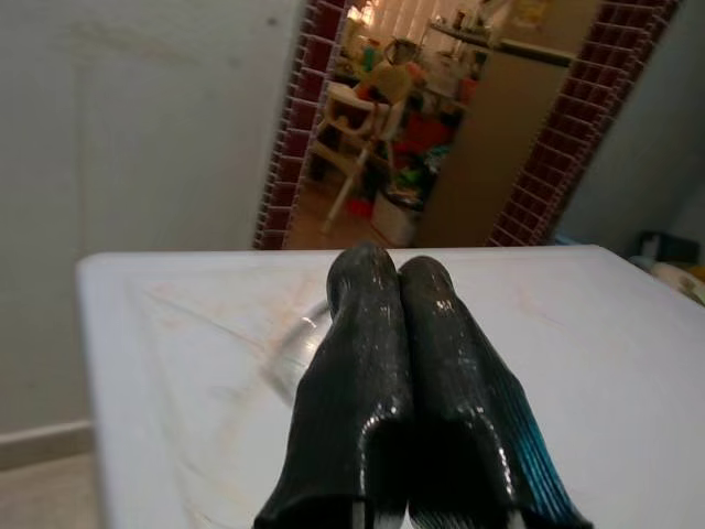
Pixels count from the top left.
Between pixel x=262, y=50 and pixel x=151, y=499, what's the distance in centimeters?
I'd say 74.1 cm.

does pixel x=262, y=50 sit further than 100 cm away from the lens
no

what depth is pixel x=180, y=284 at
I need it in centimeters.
About 34.1 cm from the camera.

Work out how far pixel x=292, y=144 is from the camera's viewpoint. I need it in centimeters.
The depth is 84.0 cm.

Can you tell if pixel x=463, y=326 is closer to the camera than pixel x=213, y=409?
yes

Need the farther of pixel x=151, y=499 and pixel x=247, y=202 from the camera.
That would be pixel x=247, y=202.

